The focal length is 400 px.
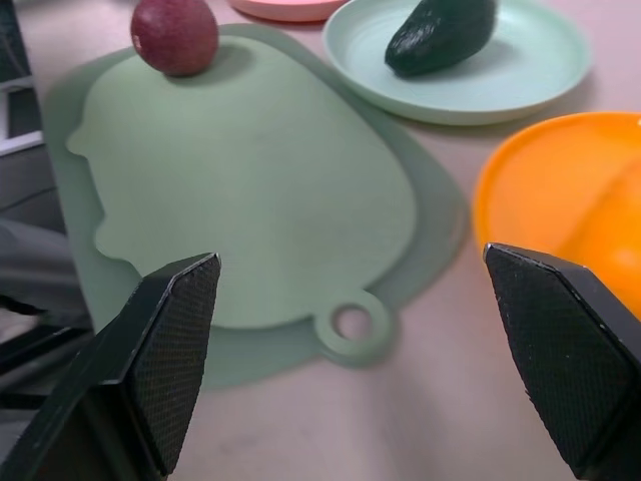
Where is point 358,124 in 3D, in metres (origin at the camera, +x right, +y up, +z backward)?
(0.029, 0.078, -0.266)

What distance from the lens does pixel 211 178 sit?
0.243 metres

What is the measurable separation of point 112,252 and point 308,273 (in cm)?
10.7

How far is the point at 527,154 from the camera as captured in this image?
0.226 m

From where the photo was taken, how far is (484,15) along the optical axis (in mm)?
269

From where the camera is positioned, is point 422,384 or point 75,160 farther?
point 75,160

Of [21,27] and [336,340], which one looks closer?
[336,340]

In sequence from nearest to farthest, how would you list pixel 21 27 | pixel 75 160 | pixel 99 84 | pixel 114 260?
pixel 114 260 → pixel 75 160 → pixel 99 84 → pixel 21 27

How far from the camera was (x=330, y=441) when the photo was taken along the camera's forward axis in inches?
6.07

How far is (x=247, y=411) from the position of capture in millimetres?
162

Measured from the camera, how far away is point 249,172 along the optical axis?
0.245 metres

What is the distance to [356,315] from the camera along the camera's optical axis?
0.184 m

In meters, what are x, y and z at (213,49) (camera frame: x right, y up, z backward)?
(-0.078, 0.146, -0.301)

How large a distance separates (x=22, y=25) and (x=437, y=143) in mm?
421

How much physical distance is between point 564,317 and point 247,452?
0.128 m

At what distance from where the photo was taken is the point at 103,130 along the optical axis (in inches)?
10.77

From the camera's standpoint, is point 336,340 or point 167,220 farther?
point 167,220

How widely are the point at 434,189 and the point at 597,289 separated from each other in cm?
16.4

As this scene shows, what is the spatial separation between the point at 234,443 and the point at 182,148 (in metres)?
0.184

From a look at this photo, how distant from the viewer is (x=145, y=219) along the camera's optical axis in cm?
22.4

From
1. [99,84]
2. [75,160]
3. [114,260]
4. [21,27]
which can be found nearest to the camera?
[114,260]

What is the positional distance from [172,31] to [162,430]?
0.930ft

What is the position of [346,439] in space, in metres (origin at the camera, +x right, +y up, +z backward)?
(0.012, -0.078, -0.154)
